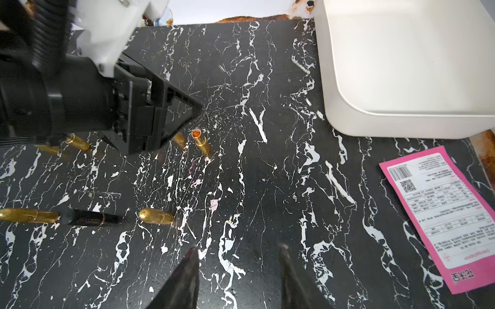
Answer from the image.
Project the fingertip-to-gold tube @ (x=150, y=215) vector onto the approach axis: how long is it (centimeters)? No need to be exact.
11
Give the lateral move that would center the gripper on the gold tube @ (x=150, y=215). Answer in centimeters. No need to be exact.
left: 12
